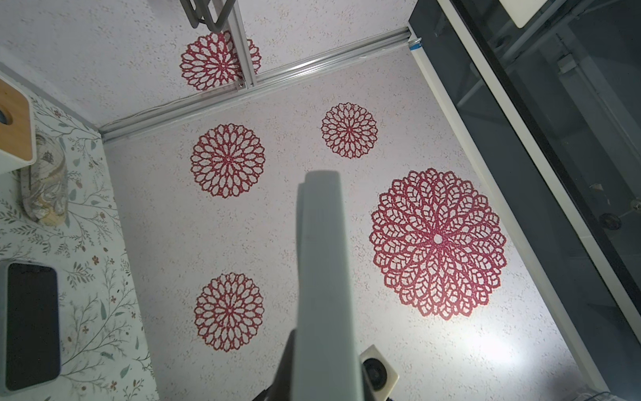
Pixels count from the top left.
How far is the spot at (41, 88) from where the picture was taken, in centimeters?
55.6

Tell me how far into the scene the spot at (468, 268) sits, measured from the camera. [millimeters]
748

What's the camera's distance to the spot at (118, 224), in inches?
24.8

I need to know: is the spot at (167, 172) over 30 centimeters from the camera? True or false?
True.

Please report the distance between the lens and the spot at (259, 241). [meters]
0.717

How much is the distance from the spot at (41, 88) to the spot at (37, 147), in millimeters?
232

